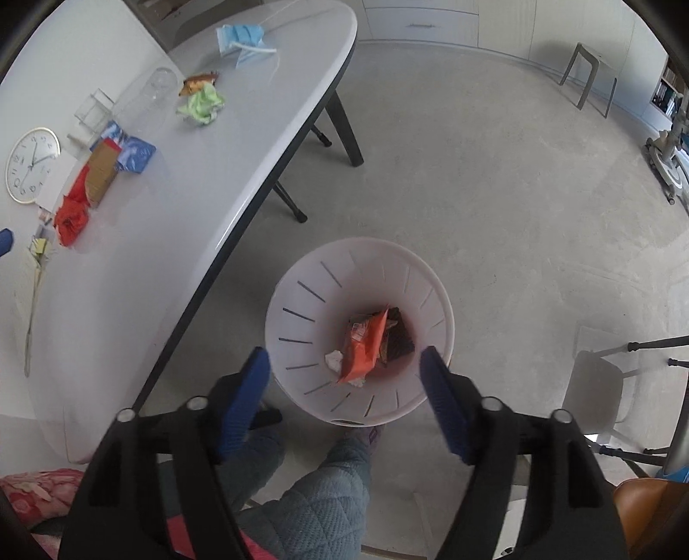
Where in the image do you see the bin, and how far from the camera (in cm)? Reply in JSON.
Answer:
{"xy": [301, 276], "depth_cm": 39.3}

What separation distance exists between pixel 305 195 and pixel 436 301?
2.847 ft

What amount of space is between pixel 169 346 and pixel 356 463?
0.608 meters

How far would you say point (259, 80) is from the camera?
7.64 inches

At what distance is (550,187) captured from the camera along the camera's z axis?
2.718ft

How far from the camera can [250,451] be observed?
0.683m

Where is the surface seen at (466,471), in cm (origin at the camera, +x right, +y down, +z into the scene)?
(40.3, 61.8, 64.7)

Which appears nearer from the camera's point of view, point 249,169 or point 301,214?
point 249,169

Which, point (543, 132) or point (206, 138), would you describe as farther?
point (543, 132)

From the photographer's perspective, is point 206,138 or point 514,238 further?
point 514,238

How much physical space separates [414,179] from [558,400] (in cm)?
100.1

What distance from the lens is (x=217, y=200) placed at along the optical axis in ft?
0.498

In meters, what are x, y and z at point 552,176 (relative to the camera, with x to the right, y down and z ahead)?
(0.925, -0.479, 0.836)

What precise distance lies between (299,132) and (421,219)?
32.74 inches

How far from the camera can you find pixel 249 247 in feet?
3.488

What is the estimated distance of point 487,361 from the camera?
73.7cm

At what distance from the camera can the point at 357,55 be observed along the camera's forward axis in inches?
54.08

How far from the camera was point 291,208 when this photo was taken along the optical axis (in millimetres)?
970
